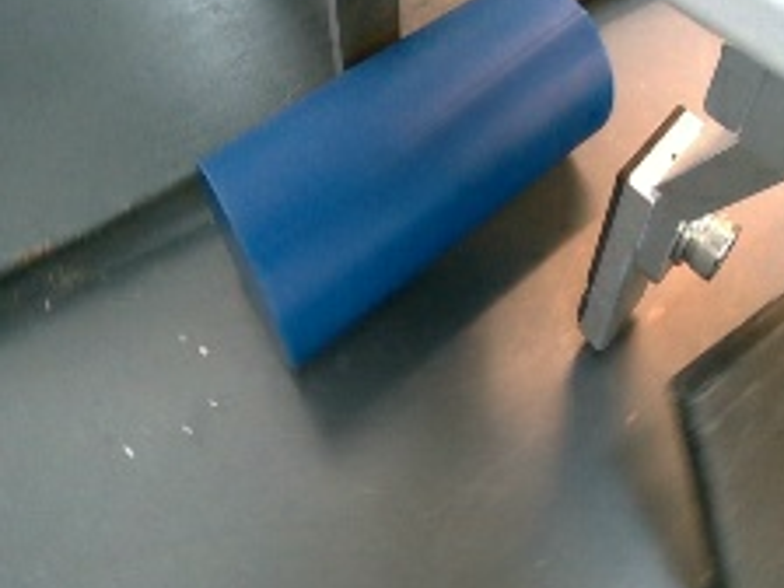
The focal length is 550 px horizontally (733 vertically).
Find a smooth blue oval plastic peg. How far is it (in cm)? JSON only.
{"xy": [334, 204], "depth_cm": 12.2}
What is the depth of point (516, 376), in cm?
13.1
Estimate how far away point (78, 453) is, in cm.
12.7
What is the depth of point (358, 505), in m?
0.117
